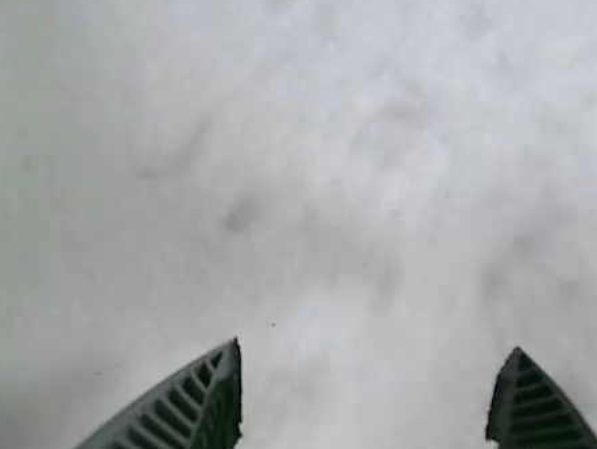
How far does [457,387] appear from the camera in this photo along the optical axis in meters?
0.15

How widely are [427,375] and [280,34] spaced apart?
89mm

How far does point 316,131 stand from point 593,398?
0.299 ft

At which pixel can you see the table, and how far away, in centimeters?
(251, 131), 14.9 centimeters

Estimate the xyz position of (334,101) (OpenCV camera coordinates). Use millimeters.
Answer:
(9, -30, 150)

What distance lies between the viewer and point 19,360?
144 millimetres

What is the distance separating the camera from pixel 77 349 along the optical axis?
14.4cm

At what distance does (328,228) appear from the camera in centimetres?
14.8

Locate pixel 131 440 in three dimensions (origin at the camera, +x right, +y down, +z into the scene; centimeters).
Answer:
(-2.7, 3.4, 9.5)

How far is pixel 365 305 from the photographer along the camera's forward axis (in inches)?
5.80

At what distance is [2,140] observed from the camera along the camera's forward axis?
0.481 feet

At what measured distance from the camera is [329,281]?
14.7cm

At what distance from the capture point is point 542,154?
15.1 centimetres

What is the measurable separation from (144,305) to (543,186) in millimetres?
99

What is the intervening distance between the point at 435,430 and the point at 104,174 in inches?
3.95
